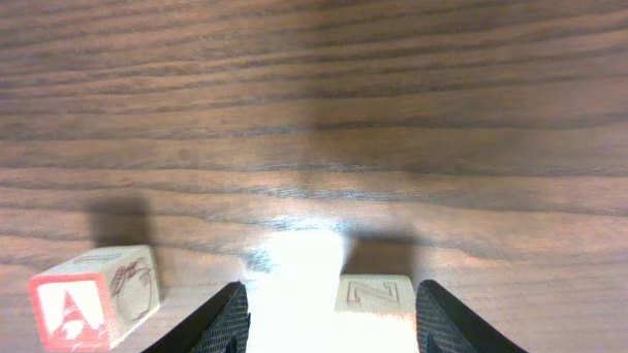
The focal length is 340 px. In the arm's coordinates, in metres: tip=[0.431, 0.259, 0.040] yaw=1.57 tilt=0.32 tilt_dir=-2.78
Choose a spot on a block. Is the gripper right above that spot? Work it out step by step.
Block: pixel (95, 293)
Spot straight below the gripper: (340, 253)
Offset right in the image ~ -0.086 m
Offset up in the image ~ -0.008 m
Image right, in the arm's axes = (cos(yaw), sin(yaw)) = (cos(1.57), sin(1.57)) = (0.001, 1.000)
Image up, in the arm's axes = (-sin(yaw), cos(yaw)) = (-1.000, 0.001)
Move = offset right * image right + offset up * image up = -0.086 * (0.001, 1.000) + (-0.008) * (-1.000, 0.001) = (0.008, -0.086) m
Target = tip + move = (0.431, 0.259) + (0.008, -0.086) = (0.439, 0.173) m
Length of the move = sqrt(0.008**2 + (-0.086)**2) = 0.086 m
Lined up (within 0.02 m)? 0.086 >= 0.02, so no
